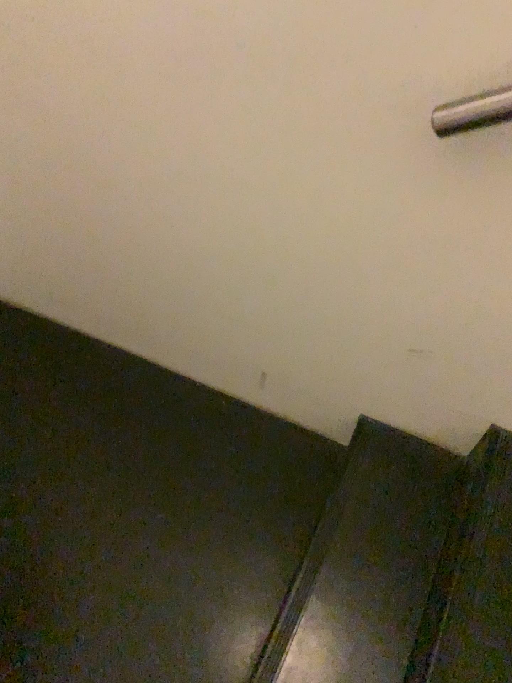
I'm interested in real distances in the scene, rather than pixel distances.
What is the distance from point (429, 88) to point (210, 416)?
42.7 inches

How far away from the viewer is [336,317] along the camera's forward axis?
4.04 ft

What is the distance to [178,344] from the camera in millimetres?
1608

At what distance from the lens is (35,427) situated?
1.60 meters

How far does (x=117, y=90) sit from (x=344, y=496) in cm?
97

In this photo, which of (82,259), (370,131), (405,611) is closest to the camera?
(370,131)

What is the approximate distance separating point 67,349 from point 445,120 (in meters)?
1.35

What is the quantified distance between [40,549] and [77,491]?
16 cm

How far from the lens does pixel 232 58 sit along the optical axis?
89 centimetres

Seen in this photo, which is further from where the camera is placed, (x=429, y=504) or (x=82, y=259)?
(x=82, y=259)

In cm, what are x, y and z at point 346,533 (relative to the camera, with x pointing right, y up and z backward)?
(20, -44, -125)

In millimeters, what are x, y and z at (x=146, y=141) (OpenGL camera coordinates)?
(-209, 373, -1104)

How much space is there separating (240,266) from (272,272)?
78 mm

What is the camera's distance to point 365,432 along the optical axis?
4.73 feet

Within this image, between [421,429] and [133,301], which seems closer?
[421,429]

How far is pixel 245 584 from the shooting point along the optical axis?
1354 millimetres

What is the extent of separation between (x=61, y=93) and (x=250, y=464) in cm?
100

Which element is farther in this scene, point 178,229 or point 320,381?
point 320,381

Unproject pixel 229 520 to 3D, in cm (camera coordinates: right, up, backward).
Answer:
(-6, -47, -145)

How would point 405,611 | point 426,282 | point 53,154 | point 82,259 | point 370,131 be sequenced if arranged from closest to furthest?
point 370,131 < point 426,282 < point 405,611 < point 53,154 < point 82,259

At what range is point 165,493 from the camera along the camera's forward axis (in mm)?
1491

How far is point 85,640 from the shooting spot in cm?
127

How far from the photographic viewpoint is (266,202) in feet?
3.54
